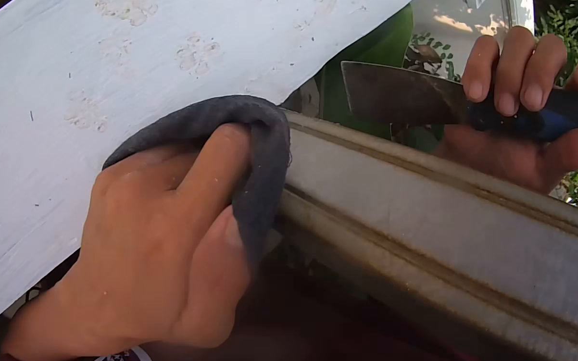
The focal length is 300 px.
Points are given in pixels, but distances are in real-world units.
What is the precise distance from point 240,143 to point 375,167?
0.078m

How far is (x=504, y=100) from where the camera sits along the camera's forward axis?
123mm

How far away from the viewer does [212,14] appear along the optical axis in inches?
6.39

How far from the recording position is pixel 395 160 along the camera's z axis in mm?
151

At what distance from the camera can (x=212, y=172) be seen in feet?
0.348

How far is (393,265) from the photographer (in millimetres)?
111

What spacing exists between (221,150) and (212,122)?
15mm

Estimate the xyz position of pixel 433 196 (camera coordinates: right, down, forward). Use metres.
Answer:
(0.067, 0.009, 0.126)

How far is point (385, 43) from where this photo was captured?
0.294 meters

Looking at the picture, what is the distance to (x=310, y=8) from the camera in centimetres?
20.8

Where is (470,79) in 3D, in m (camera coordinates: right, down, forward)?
(0.100, -0.050, 0.132)

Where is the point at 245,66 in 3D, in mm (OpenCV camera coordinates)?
(-29, -78, 191)

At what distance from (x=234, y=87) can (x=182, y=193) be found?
0.367ft

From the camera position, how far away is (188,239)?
0.320ft

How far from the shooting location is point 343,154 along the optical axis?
16.7cm

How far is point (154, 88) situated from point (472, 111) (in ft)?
0.637
